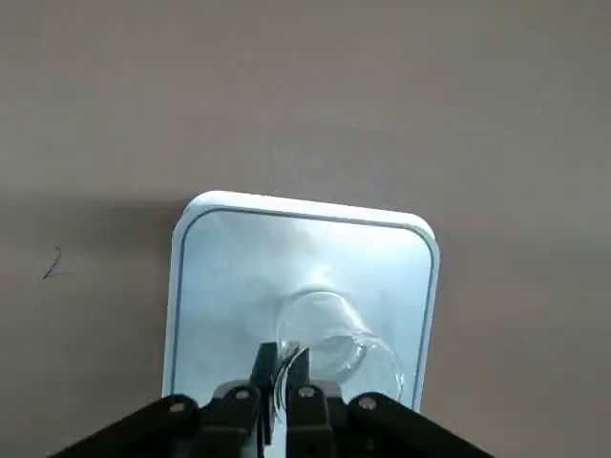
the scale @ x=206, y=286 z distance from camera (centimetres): 19.0
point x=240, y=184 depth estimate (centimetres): 22.0
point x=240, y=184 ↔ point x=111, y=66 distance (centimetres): 9.7
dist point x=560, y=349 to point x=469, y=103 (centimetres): 17.8
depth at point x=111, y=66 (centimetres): 20.6
